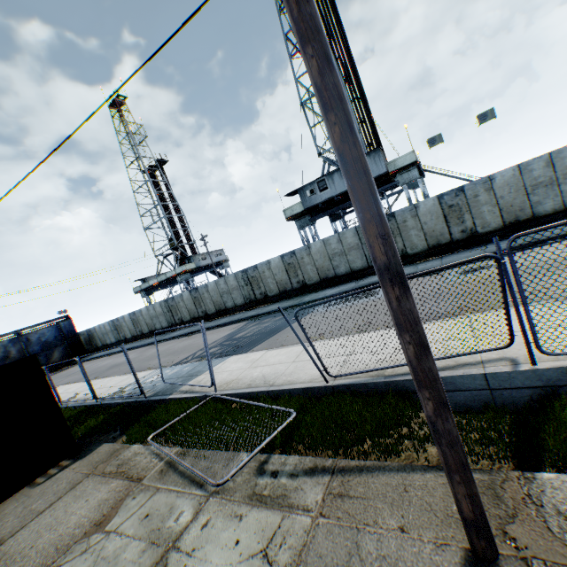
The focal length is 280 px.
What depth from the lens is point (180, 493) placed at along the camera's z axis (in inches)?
187

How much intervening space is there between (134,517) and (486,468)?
17.2ft

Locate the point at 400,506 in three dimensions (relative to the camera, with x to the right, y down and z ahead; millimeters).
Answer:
(1316, 2517, 3203)

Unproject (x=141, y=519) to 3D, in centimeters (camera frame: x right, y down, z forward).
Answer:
(-225, 373, 448)

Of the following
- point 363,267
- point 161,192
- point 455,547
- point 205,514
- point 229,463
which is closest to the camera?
point 455,547

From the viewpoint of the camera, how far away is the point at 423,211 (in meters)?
16.6

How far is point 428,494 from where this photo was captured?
126 inches

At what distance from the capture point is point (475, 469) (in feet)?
10.8

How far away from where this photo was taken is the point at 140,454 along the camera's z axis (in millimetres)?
6527

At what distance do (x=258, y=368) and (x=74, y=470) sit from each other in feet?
17.0

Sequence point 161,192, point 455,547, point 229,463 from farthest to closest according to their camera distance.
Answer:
1. point 161,192
2. point 229,463
3. point 455,547

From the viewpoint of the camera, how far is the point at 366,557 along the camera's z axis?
283cm

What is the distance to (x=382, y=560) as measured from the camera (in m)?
2.75

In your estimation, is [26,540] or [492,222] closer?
[26,540]

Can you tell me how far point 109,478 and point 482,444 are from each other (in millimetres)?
7009

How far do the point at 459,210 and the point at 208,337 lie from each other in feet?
56.4

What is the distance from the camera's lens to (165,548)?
379 centimetres

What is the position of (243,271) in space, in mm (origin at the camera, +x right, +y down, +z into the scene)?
(-3395, -1007, 23875)

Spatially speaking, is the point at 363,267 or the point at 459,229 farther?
the point at 363,267

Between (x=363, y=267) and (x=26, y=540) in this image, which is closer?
(x=26, y=540)

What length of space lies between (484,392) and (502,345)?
948 millimetres

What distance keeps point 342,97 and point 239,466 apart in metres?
5.31

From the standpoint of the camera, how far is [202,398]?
8.78 m
